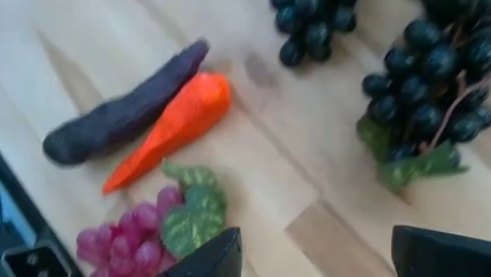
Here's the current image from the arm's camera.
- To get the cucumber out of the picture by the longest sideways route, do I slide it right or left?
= right
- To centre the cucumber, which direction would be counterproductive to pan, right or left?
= right
